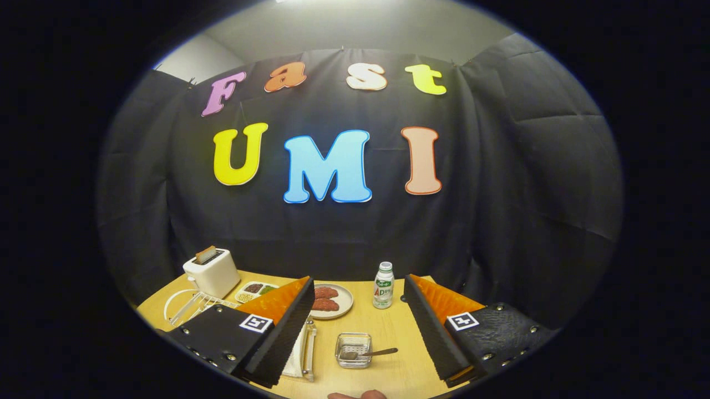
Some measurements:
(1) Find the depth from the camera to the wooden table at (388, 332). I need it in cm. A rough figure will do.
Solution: 38 cm
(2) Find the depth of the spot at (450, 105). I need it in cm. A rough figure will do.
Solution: 63 cm
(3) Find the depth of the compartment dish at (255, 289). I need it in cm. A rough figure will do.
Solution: 54 cm
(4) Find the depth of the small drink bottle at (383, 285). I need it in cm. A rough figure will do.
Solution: 47 cm
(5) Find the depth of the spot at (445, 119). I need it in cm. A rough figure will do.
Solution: 64 cm
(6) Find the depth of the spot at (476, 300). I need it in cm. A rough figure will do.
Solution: 65 cm
